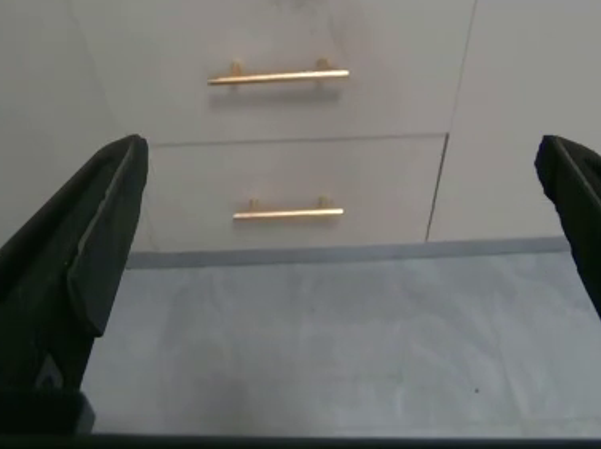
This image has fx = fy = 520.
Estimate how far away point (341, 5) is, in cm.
50.4
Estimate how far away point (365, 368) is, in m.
0.731
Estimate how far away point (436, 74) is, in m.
0.561
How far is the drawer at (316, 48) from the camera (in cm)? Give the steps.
Physical span ~ 38.4 cm
Endpoints: (94, 57), (464, 43)
Span in pixels = sqrt((464 - 94)**2 + (57 - 43)**2) = 370 px
Distance from the camera = focal length * physical span / span in pixels = 520 * 38.4 / 370 = 54.0 cm
